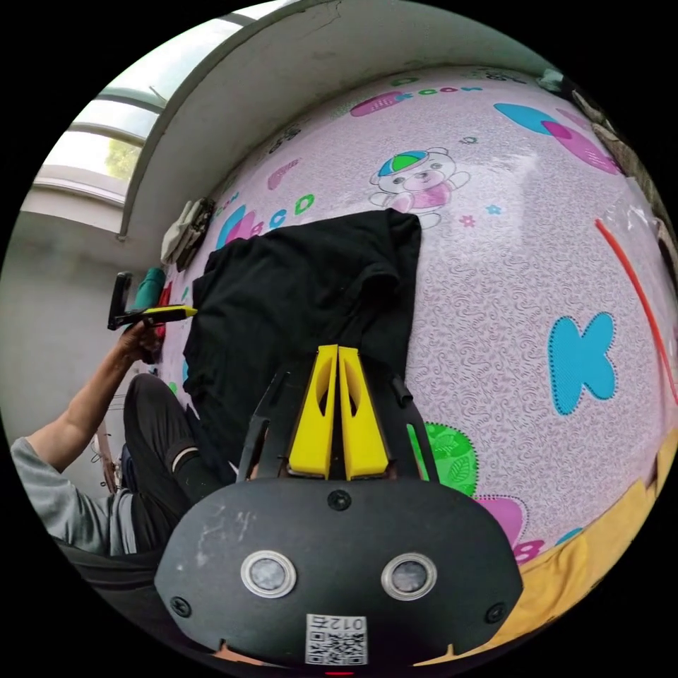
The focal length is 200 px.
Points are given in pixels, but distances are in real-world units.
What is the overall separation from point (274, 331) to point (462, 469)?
274mm

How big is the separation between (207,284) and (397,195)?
408mm

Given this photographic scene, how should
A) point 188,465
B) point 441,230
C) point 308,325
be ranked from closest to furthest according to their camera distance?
point 441,230
point 308,325
point 188,465

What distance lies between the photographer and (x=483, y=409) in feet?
0.458

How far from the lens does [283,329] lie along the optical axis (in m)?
0.258

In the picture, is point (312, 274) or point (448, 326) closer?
point (448, 326)

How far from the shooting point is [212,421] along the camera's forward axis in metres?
0.354

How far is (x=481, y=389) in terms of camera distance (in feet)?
0.470

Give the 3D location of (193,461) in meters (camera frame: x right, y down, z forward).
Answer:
(-0.323, 0.255, 0.321)

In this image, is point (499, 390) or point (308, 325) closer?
point (499, 390)

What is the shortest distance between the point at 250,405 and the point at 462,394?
28.9 cm

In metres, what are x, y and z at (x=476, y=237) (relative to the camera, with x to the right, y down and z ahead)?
(0.138, -0.109, 0.155)

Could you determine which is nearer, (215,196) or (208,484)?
(208,484)

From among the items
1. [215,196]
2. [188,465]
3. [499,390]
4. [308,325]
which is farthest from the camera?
[215,196]

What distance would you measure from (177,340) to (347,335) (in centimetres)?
70.7

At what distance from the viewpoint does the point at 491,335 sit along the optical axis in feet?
0.471

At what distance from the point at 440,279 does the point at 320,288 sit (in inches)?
5.40

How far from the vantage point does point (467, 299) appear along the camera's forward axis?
0.517 ft

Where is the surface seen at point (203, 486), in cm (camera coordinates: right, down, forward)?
(-25.9, 26.6, 26.2)

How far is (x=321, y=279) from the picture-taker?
0.778ft

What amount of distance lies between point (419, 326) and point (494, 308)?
73 millimetres

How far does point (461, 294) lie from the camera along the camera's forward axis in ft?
0.528

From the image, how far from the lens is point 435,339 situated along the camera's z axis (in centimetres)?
17.0
